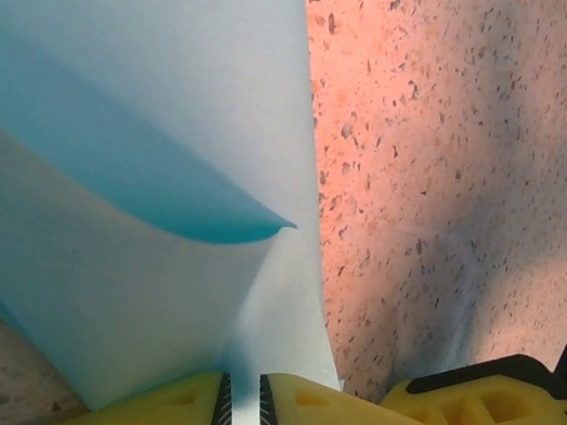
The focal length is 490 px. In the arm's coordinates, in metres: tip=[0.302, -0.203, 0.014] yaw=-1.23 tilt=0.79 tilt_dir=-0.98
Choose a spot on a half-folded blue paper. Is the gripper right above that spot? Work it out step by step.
Half-folded blue paper: at (88, 104)
Where the gripper would land: (231, 386)
Error right in the picture: about -0.024 m
Error up in the picture: about 0.055 m
Picture right, in the arm's axes = (cos(yaw), sin(yaw)) = (cos(-1.23), sin(-1.23)) = (0.334, -0.942)
Picture up, in the arm's axes = (-sin(yaw), cos(yaw)) = (0.942, 0.334)
Move = error right * picture right + error up * picture up = -0.024 * (0.334, -0.942) + 0.055 * (0.942, 0.334) = (0.044, 0.041) m
New position = tip + move = (0.302, -0.203) + (0.044, 0.041) = (0.346, -0.162) m
Distance to move = sqrt(0.044^2 + 0.041^2) = 0.060 m
Lined up (within 0.02 m)? 0.060 >= 0.02, so no
